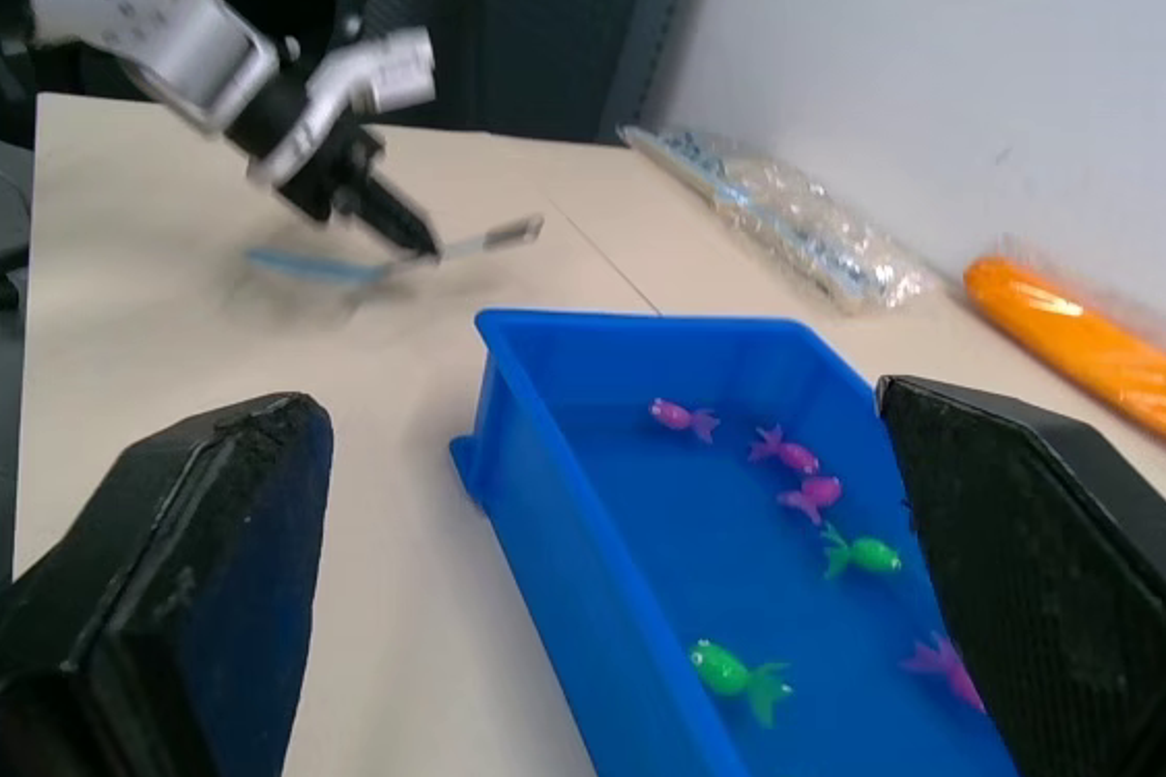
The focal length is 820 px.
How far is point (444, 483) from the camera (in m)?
0.35
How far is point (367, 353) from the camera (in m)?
0.42
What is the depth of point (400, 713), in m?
0.26
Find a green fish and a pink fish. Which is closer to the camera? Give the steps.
Green fish: pixel (719, 668), depth ≈ 29.3 cm
Pink fish: pixel (674, 417), depth ≈ 40.7 cm
Depths: 29.3 < 40.7
Closer to the camera: green fish
